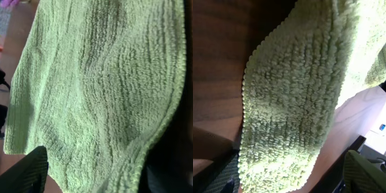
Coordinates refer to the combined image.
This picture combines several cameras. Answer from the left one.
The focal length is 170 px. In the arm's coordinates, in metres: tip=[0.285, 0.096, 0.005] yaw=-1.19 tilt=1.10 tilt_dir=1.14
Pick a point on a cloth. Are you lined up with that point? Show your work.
Cloth: pixel (97, 85)
Where the gripper would land if it went straight down: (113, 158)
Gap right in the image ≈ -0.001 m
Gap up in the image ≈ 0.045 m
Image right, in the arm's axes = (cos(yaw), sin(yaw)) = (cos(-1.19), sin(-1.19)) = (0.372, -0.928)
Image up, in the arm's axes = (-sin(yaw), cos(yaw)) = (0.928, 0.372)
Move = gap right * image right + gap up * image up = -0.001 * (0.372, -0.928) + 0.045 * (0.928, 0.372) = (0.041, 0.018) m
Target = tip + move = (0.285, 0.096) + (0.041, 0.018) = (0.326, 0.114) m
Distance to move = sqrt(0.041^2 + 0.018^2) = 0.045 m
Lined up (within 0.02 m)? 0.045 >= 0.02, so no
